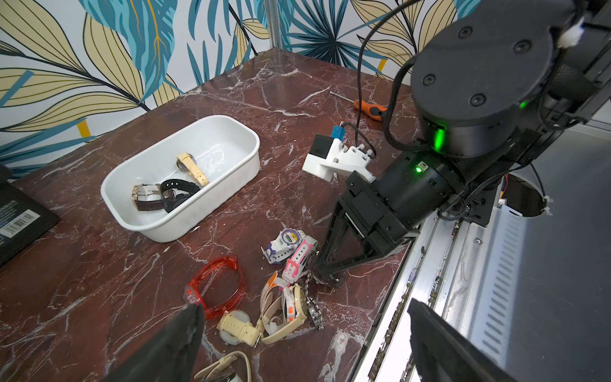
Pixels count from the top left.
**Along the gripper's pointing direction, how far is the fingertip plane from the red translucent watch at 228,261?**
17.1 cm or so.

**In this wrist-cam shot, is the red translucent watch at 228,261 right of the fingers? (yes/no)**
no

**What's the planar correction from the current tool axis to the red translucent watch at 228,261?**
Shift 11.2 cm to the left and 13.9 cm down.

